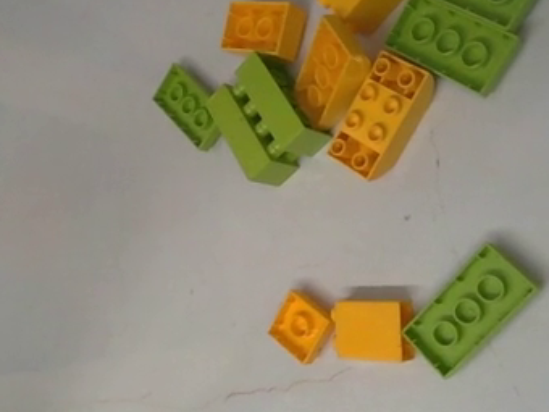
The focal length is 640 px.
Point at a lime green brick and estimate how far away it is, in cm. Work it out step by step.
Pixel: (249, 141)
Edges: (209, 99), (283, 180)
Apparent size = √((283 − 209)² + (180 − 99)²) = 110 px
Actual size ≈ 6.9 cm
Depth = focal length × actual size / apparent size = 640 × 6.9 / 110 = 40.1 cm
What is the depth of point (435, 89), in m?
0.336
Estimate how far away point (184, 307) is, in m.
0.443
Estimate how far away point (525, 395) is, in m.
0.298
